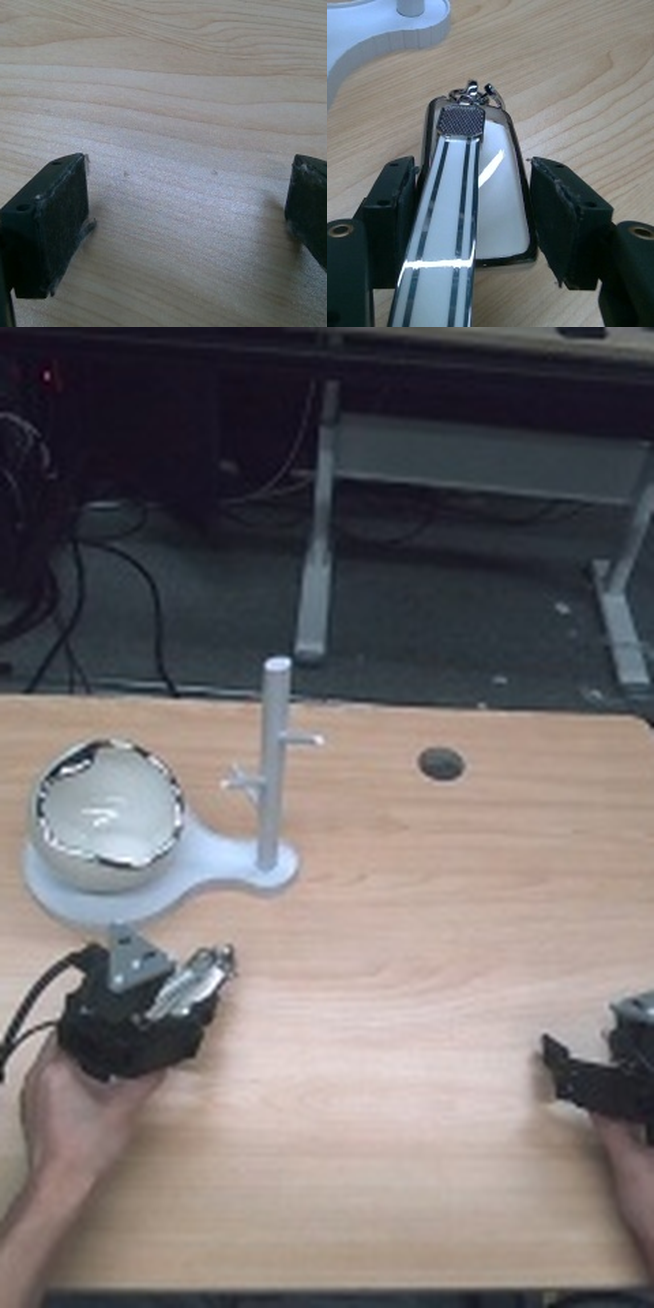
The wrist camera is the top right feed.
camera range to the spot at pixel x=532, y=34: 0.23 meters
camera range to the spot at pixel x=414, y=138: 0.16 meters
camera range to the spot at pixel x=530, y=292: 0.13 meters
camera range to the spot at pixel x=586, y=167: 0.17 meters
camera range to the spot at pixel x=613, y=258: 0.07 meters
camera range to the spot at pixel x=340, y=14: 0.19 meters
